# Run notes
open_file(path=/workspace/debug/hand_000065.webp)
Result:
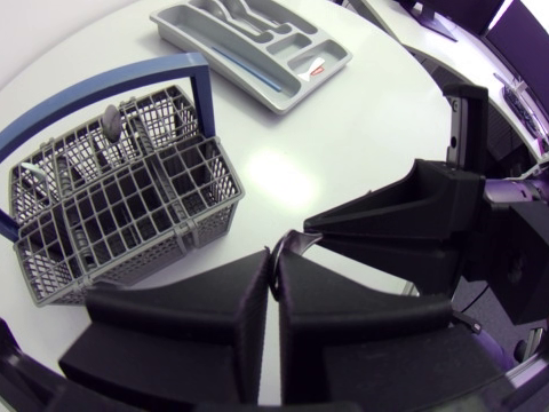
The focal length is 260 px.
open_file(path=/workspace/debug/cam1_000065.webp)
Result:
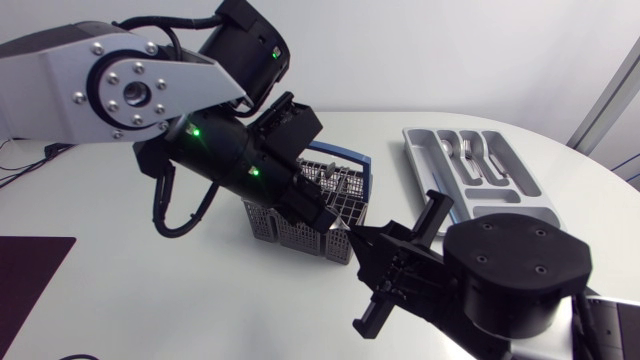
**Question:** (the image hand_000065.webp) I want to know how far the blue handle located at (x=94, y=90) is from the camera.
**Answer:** Around 109 mm

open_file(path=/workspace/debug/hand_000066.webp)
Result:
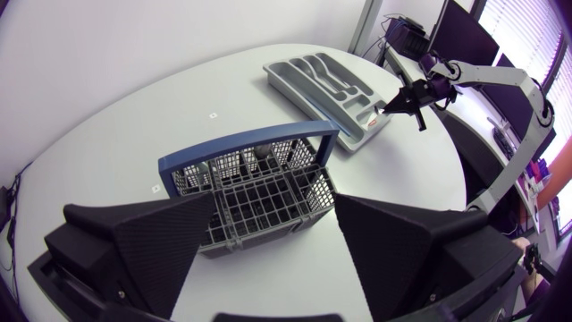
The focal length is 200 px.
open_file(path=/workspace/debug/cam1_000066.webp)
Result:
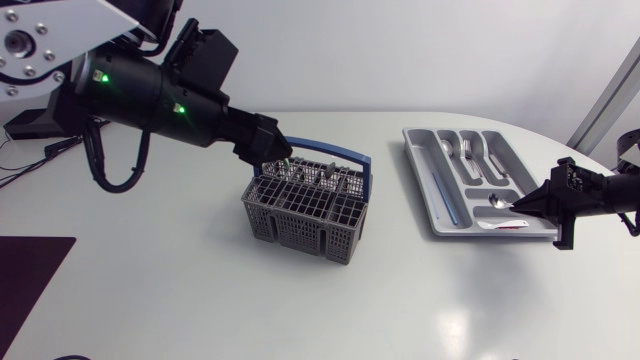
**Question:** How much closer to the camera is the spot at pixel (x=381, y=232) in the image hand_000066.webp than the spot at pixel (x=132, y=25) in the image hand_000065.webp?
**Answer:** 365 mm

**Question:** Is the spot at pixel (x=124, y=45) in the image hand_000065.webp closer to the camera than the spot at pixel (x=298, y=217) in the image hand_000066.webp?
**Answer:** No

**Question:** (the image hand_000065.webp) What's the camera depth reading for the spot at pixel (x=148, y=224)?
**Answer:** Around 193 mm

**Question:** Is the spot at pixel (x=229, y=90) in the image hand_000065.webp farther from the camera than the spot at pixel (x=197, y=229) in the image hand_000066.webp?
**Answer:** Yes

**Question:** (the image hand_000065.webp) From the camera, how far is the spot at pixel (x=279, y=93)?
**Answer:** Around 428 mm

